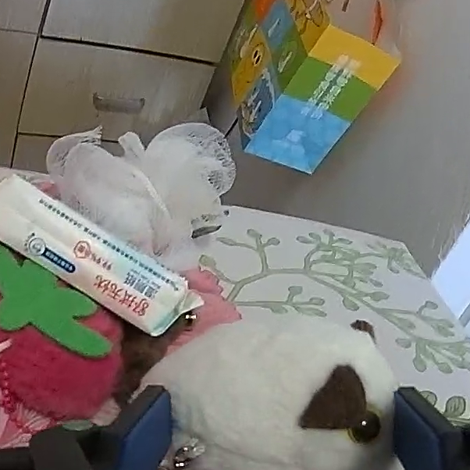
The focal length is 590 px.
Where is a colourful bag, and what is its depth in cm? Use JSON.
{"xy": [301, 74], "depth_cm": 64.5}
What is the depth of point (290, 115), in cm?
68.6
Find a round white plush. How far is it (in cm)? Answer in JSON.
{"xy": [240, 388], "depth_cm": 13.9}
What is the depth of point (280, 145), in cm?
72.0
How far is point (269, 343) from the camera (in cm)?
14.7
